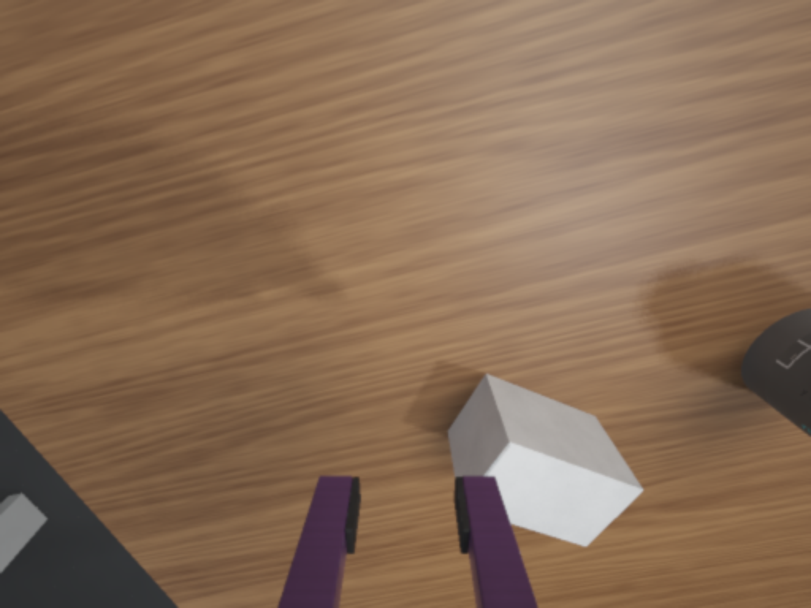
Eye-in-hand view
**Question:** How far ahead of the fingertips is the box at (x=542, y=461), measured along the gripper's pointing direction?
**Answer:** 47 millimetres.

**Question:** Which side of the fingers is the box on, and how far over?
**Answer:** 58 millimetres to the right.

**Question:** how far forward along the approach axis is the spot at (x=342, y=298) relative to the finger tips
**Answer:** 94 millimetres.

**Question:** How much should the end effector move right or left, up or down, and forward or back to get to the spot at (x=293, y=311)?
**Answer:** 55 millimetres to the left / 11 millimetres up / 93 millimetres forward.

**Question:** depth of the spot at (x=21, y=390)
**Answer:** 209 millimetres.

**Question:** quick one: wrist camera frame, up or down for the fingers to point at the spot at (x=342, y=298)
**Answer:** Up.

